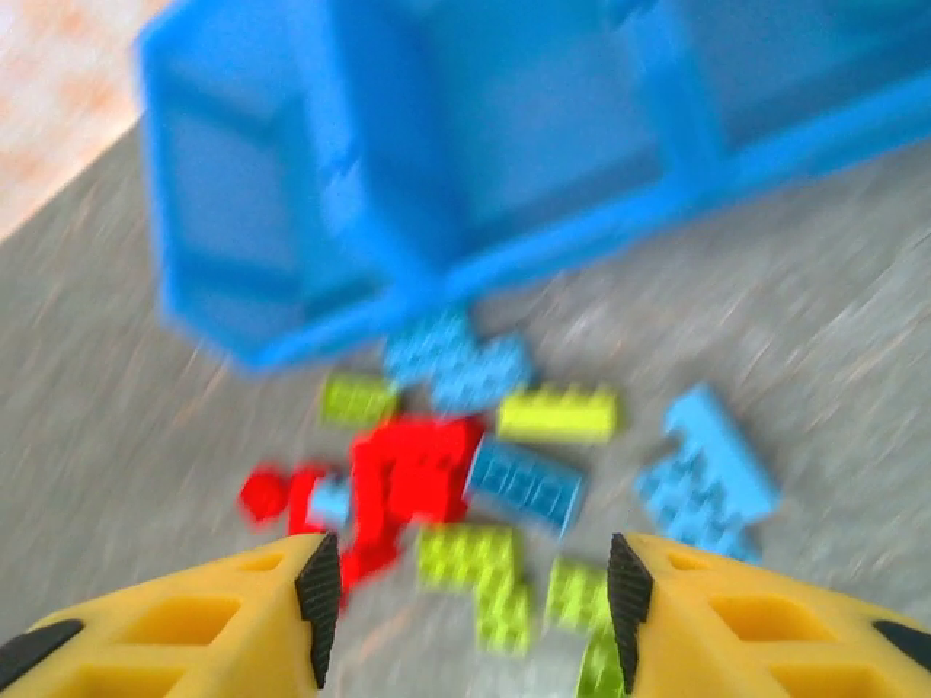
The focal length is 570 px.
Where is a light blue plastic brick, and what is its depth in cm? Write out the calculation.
Location: (512, 480)
Opposite edges: (473, 465), (579, 507)
Size in pixels = √((579 − 473)² + (507 − 465)²) = 114 px
Actual size ≈ 6.5 cm
Distance from the camera = focal length × actual size / size in pixels = 570 × 6.5 / 114 = 32.5 cm
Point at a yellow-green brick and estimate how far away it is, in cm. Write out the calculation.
Location: (573, 415)
Opposite edges: (560, 393), (560, 441)
Size in pixels = 441 − 393 = 48 px
Actual size ≈ 2.6 cm
Distance from the camera = focal length × actual size / size in pixels = 570 × 2.6 / 48 = 30.9 cm
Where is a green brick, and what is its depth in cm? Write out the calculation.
Location: (357, 400)
Opposite edges: (357, 426), (363, 375)
Size in pixels = √((363 − 357)² + (426 − 375)²) = 51 px
Actual size ≈ 3.5 cm
Distance from the camera = focal length × actual size / size in pixels = 570 × 3.5 / 51 = 39.1 cm
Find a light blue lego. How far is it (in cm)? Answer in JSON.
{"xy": [330, 500], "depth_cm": 37.3}
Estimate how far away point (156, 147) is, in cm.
36.5
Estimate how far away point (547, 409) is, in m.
0.307
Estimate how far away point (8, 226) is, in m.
0.690
